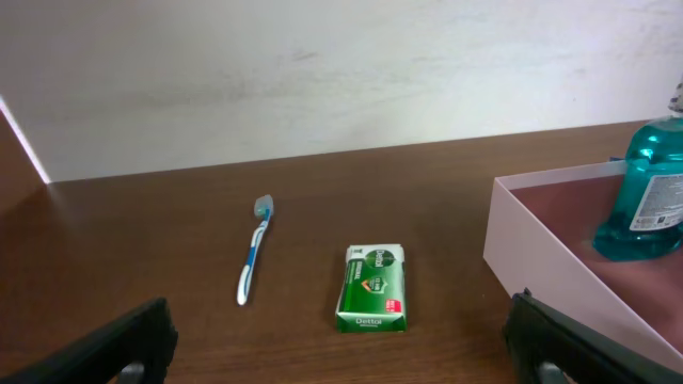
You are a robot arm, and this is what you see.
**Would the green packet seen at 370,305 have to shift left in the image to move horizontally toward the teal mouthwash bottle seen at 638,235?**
No

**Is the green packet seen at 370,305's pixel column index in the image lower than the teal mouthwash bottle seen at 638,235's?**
Yes

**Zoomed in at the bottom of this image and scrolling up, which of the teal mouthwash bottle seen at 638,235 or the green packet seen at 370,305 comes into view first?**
The green packet

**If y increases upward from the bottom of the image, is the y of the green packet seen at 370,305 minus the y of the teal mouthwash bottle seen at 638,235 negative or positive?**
Negative

